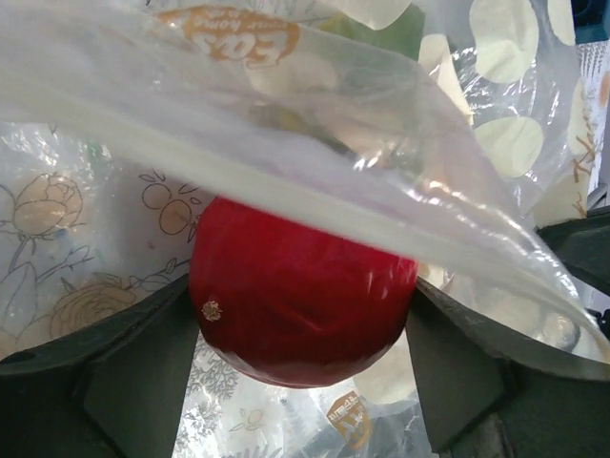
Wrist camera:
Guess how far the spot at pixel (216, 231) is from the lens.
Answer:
11.1 centimeters.
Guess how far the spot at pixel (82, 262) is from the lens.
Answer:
12.6 centimeters.
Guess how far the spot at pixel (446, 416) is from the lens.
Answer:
10.1 centimeters.
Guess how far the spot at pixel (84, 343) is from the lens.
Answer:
8.3 centimeters.
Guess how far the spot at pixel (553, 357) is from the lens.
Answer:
7.5 centimeters.
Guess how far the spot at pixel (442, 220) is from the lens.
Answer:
12.0 centimeters.
